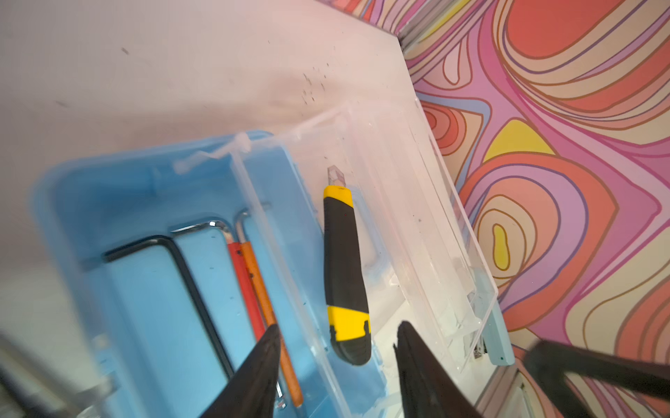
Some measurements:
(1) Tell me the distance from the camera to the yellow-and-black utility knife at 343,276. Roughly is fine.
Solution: Approx. 20 cm.
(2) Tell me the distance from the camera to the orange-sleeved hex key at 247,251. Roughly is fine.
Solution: Approx. 23 cm.
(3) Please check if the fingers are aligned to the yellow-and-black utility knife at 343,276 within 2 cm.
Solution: No.
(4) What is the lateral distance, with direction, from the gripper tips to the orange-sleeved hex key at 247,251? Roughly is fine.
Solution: Left by 9 cm.
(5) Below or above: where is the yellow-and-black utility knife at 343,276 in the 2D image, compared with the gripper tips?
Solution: Above.
